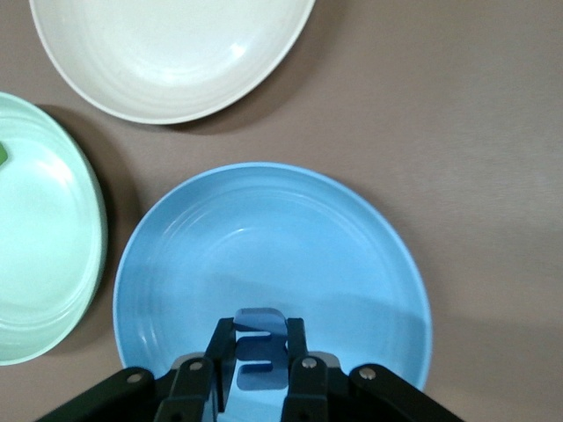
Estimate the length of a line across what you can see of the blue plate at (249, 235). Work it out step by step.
Physical size: about 18.6 cm
Opposite edges: (120, 265), (420, 278)
Size in the image = sqrt((420 - 120)^2 + (278 - 265)^2) = 300 px
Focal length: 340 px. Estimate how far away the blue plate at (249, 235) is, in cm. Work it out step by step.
Depth = focal length * physical size / size in the image = 340 * 18.6 / 300 = 21.1 cm
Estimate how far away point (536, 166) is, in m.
0.195
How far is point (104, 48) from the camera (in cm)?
24.4
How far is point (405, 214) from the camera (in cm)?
21.1
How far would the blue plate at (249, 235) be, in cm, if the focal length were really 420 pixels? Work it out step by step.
Depth = focal length * physical size / size in the image = 420 * 18.6 / 300 = 26.0 cm
